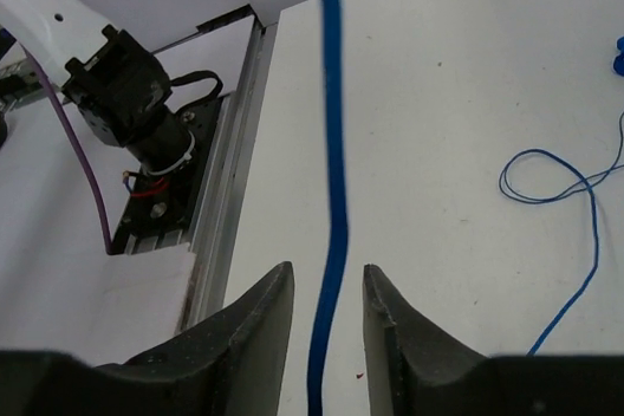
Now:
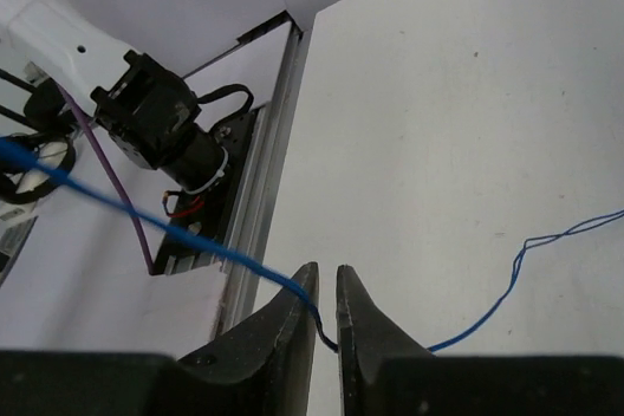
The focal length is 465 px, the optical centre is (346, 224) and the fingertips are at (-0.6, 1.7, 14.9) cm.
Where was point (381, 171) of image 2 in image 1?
[352, 163]
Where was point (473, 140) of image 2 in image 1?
[439, 139]
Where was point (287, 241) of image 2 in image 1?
[259, 224]
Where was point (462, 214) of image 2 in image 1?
[430, 203]
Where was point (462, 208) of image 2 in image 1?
[430, 198]
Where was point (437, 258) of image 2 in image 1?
[408, 240]
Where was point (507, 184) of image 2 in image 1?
[471, 179]
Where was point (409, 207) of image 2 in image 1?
[380, 195]
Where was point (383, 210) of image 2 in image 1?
[355, 198]
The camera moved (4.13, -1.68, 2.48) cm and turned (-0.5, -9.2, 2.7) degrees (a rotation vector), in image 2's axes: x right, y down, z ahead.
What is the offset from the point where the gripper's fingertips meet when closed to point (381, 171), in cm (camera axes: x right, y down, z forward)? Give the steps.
Same point in image 1: (352, 163)
Lens distortion: small
With the camera's turn undone = (352, 163) rotated by (0.5, 9.2, -2.7) degrees = (424, 156)
Parallax in x = 424 - 381 = 43 px
Pixels from centre = 424 - 346 = 78 px
Depth = (focal length · move right - pixels from centre · move ahead) / parallax = (465 · 4.13 - 78 · 2.48) / 43 = (1920.45 - 193.44) / 43 = 1727.01 / 43 = 40.2 cm
Right of the camera = (x - centre x) · depth / focal length = (381 - 346) · 40.2 / 465 = 3.0 cm
Down from the camera = (y - centre y) · depth / focal length = (171 - 224) · 40.2 / 465 = -4.6 cm
From the fingertips = (right, down, depth) - fingertips = (3.0, -4.6, 40.2) - (-0.6, 1.7, 14.9) = (3.6, -6.3, 25.3) cm
Would closing now pinch that exact spot? no
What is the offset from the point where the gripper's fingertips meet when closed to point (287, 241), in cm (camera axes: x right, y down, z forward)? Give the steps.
Same point in image 1: (259, 224)
Lens distortion: small
With the camera's turn undone = (259, 224) rotated by (0.5, 9.2, -2.7) degrees = (335, 222)
Parallax in x = 335 - 287 = 48 px
Pixels from centre = 335 - 346 = -11 px
Depth = (focal length · move right - pixels from centre · move ahead) / parallax = (465 · 4.13 - (-11) · 2.48) / 48 = (1920.45 - (-27.28)) / 48 = 1947.73 / 48 = 40.6 cm
Right of the camera = (x - centre x) · depth / focal length = (287 - 346) · 40.6 / 465 = -5.2 cm
Down from the camera = (y - centre y) · depth / focal length = (241 - 224) · 40.6 / 465 = 1.5 cm
From the fingertips = (right, down, depth) - fingertips = (-5.2, 1.5, 40.6) - (-0.6, 1.7, 14.9) = (-4.6, -0.2, 25.7) cm
Would closing now pinch that exact spot? no
